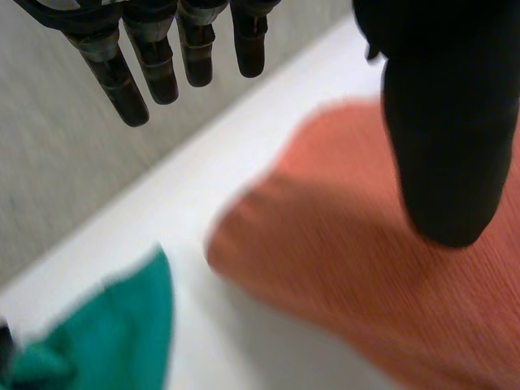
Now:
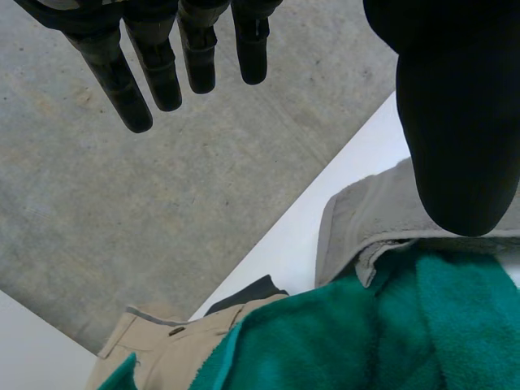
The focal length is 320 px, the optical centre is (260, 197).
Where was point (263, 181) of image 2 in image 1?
[68, 180]
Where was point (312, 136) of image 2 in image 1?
[138, 136]
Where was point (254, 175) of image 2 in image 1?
[55, 173]
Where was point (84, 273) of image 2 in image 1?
out of view
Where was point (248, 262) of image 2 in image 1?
[30, 275]
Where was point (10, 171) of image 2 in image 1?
out of view
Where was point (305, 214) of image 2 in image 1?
[102, 229]
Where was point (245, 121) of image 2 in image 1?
[47, 106]
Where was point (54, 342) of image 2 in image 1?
out of view
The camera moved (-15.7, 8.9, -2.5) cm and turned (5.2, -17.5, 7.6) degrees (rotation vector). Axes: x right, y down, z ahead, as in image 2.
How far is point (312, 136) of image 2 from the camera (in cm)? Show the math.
Match in image 1: (138, 136)
Lens distortion: small
Without the rotation = (138, 136) rotated by (-5.2, 17.5, -7.6) degrees = (237, 178)
Parallax in x = 237 - 312 = -75 px
Pixels from centre = 237 - 260 = -23 px
Depth = (focal length * move right - pixels from centre * move ahead) / parallax = (320 * (-15.7) - (-23) * (-2.5)) / (-75) = (-5024 - 57.5) / (-75) = -5081.5 / (-75) = 67.8 cm
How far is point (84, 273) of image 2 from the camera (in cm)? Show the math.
Match in image 1: out of view, so can't triangulate
Depth by eye ~ 55.7 cm
